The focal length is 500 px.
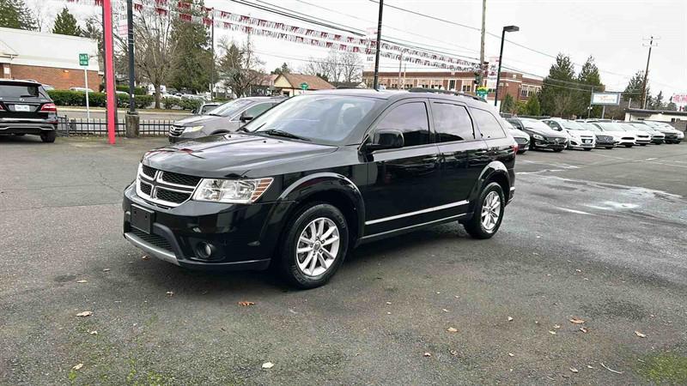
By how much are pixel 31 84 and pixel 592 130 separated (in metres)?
28.8

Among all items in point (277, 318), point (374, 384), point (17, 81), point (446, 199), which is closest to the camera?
point (374, 384)

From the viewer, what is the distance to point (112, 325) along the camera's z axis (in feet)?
11.7

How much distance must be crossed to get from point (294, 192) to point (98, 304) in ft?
5.75

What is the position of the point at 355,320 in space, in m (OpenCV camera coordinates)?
(0.10, 0.99, 3.90)

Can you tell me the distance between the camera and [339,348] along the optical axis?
3447mm

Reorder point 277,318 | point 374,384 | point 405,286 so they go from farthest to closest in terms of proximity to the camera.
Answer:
point 405,286
point 277,318
point 374,384

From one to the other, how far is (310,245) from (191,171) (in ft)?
3.91

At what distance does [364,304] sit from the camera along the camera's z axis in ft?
13.9

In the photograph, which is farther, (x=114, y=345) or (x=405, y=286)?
(x=405, y=286)

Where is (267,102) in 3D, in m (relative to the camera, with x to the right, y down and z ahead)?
(-2.01, -2.39, 13.26)

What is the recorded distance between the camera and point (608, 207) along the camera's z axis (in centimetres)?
987

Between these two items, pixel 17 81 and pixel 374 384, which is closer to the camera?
pixel 374 384

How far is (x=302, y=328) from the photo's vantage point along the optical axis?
3.72 meters

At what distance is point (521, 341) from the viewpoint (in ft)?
12.2

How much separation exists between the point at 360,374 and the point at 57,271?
3050mm

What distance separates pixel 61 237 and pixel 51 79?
50612 mm

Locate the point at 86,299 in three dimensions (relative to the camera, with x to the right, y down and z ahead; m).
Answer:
(-2.03, 0.84, 3.96)

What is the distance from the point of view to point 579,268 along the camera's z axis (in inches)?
222

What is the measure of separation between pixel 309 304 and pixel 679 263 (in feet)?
15.7

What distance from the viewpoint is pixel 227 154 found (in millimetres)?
4207

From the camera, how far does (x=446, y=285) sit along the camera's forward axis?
15.8 ft
